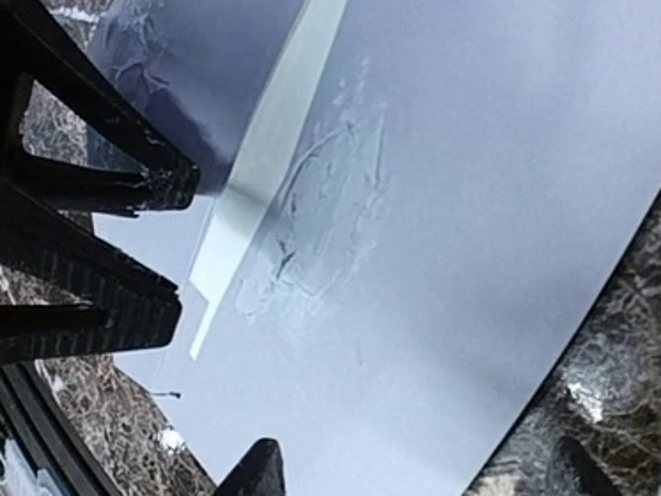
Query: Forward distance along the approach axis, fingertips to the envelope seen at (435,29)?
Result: approximately 74 mm
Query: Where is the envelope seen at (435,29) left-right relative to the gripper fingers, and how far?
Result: right by 4 mm
